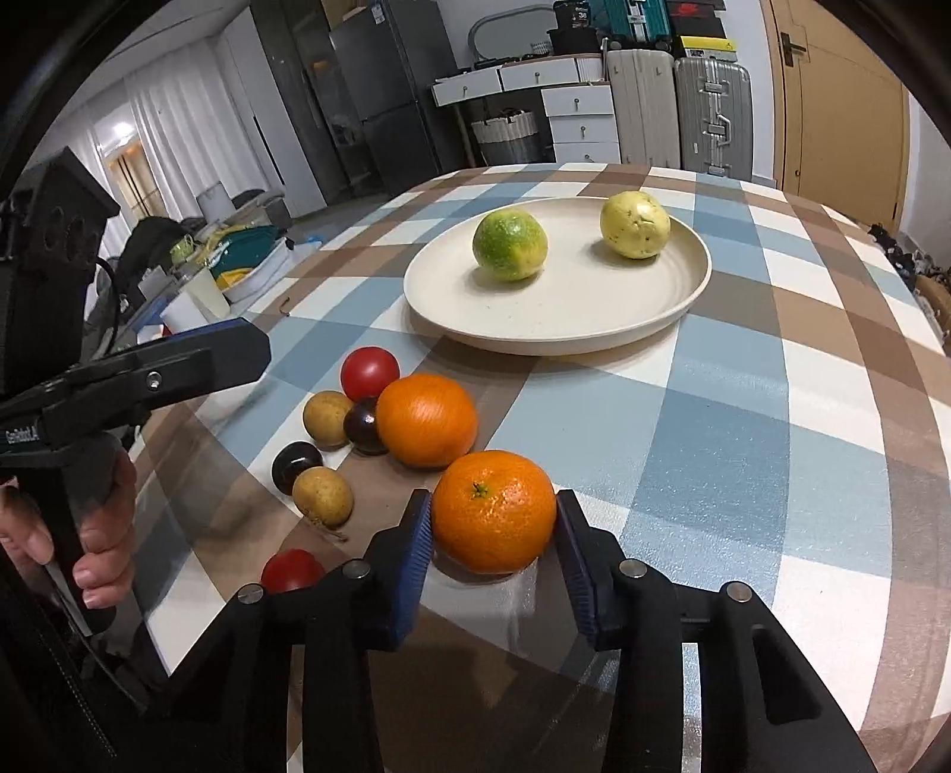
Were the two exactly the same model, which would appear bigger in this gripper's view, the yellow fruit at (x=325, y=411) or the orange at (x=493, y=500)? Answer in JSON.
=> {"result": "the orange"}
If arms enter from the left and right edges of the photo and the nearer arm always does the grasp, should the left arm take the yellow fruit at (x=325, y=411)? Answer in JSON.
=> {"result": "yes"}
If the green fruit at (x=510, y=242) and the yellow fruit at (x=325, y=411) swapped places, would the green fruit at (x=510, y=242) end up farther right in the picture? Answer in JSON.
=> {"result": "no"}
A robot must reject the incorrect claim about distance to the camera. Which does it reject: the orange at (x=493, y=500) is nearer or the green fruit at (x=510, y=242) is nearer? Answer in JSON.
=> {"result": "the green fruit is nearer"}
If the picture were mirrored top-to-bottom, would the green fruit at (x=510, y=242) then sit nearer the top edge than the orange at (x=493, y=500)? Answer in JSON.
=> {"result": "no"}
